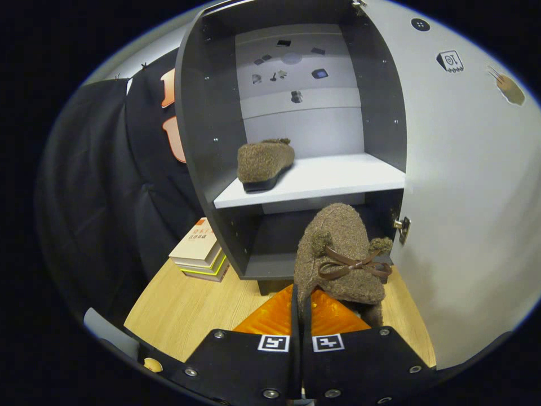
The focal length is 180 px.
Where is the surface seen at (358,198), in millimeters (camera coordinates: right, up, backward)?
(277, 17, -537)

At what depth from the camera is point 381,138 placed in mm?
344

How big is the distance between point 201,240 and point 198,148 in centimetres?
38.8

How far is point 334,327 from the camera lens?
71 millimetres

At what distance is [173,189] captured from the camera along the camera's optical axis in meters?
0.954

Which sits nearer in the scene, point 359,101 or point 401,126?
point 401,126

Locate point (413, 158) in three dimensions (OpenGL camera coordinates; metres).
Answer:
(0.210, 0.082, -0.209)

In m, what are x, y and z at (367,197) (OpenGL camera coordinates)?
(0.290, 0.021, -0.504)

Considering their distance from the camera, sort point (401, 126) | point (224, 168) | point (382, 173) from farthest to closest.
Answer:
point (224, 168)
point (382, 173)
point (401, 126)

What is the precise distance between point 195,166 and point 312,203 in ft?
1.321

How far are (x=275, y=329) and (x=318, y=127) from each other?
52.4 cm

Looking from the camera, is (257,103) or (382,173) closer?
(382,173)

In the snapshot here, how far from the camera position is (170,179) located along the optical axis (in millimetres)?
924

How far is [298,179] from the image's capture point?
13.30 inches

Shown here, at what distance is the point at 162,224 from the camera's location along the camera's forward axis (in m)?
0.996

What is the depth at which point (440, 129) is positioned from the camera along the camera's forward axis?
128mm

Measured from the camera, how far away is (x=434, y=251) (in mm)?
170

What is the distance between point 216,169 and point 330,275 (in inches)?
11.20

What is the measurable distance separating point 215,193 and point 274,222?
0.283 metres

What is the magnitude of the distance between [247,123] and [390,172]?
408 mm

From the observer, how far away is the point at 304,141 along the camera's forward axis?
49.6cm

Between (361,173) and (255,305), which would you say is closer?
(361,173)

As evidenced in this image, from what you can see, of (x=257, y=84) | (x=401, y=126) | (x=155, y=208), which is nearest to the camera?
(x=401, y=126)
